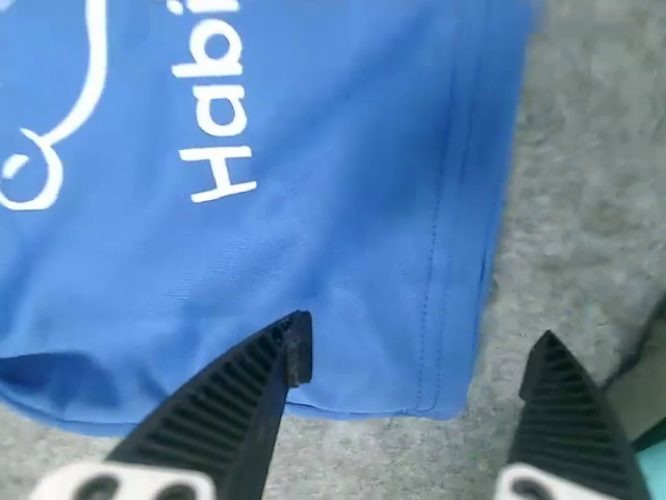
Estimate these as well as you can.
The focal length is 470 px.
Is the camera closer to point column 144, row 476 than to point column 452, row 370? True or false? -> true
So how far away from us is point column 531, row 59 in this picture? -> approx. 0.139 metres
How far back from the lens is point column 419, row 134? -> approx. 0.147 metres
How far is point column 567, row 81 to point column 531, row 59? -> approx. 0.013 metres
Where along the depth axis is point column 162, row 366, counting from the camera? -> approx. 0.185 metres
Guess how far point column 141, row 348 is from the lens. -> approx. 0.181 metres
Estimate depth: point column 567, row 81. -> approx. 0.141 metres
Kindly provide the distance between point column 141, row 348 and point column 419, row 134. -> approx. 0.130 metres
